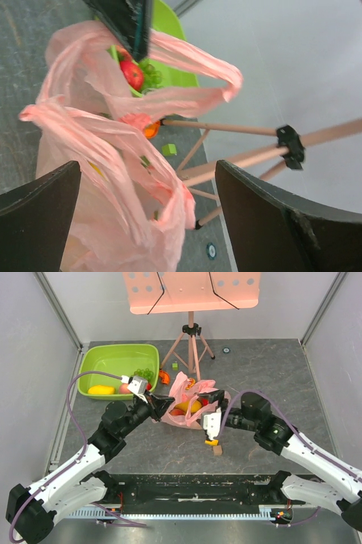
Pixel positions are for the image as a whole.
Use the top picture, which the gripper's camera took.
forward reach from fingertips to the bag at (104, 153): 24 mm.
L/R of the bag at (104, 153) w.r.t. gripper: Left.
